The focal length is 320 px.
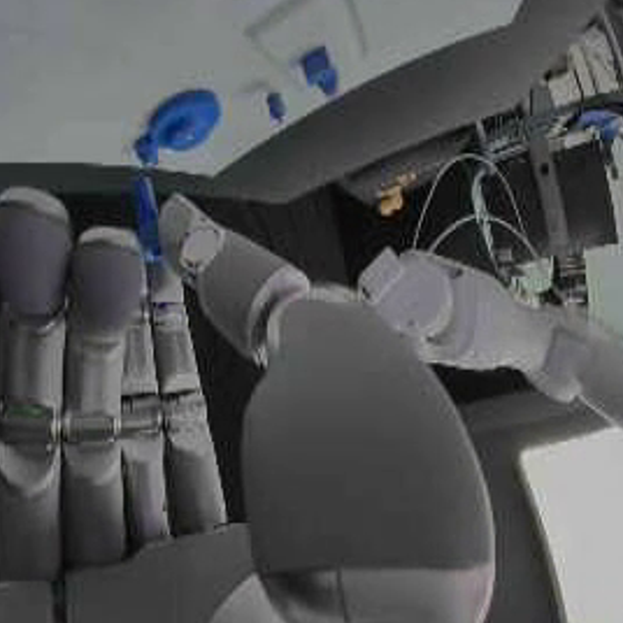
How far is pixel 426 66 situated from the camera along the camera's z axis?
12.65 inches

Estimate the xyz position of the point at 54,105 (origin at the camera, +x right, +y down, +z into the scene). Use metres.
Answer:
(-0.147, -0.108, 0.133)

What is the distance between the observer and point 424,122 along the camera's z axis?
532 mm

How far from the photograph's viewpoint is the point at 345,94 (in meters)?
0.331

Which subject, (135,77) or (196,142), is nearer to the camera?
(135,77)

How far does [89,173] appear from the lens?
232 mm

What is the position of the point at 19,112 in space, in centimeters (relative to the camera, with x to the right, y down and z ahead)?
(-16.1, -10.2, 11.6)

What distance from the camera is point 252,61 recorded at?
0.682 ft

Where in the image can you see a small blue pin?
[147,217]

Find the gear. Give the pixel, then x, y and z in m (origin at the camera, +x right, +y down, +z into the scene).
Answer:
(180, 124), at (-0.099, -0.124, 0.222)

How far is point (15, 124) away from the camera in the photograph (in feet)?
0.394

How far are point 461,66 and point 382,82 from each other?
0.114 meters

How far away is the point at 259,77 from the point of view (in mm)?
232

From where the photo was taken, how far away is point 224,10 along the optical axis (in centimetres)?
14.8

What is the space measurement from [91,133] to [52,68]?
79mm

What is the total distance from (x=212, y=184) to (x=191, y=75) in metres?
0.257

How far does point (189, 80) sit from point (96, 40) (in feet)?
0.274

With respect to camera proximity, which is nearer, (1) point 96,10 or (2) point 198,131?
(1) point 96,10
